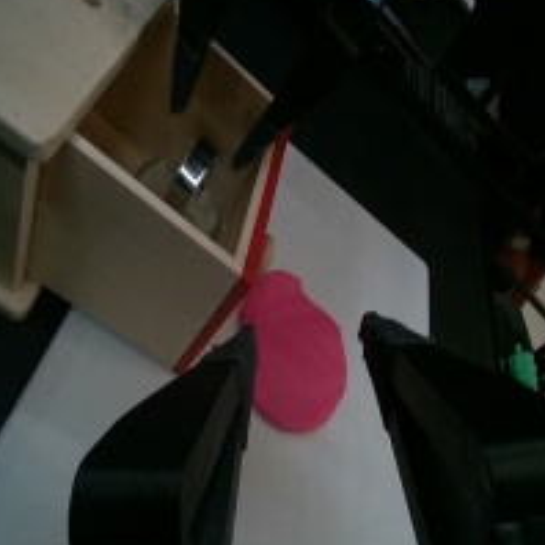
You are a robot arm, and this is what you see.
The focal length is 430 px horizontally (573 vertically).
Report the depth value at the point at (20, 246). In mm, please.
Around 210 mm.

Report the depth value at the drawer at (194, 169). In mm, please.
Around 234 mm.

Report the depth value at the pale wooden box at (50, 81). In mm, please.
Around 172 mm.

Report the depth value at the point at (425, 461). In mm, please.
Around 111 mm.

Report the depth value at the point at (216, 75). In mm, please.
Around 262 mm.

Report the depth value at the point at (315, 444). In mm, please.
Around 307 mm.

